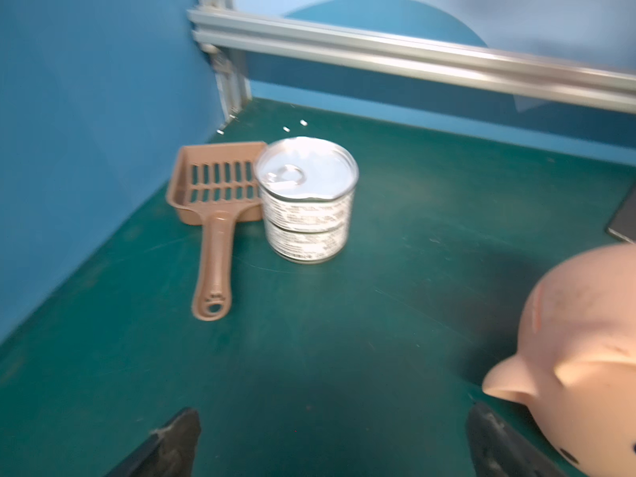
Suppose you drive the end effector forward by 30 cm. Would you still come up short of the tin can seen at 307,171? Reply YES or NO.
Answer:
NO
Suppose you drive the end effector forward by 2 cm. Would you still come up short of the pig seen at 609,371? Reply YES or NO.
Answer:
NO
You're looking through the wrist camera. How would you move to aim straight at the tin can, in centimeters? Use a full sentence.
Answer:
The move is 1.7 cm to the left and 4.6 cm up.
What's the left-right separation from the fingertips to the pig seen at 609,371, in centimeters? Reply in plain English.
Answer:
Roughly 10.8 cm to the right for the pig seen at 609,371.
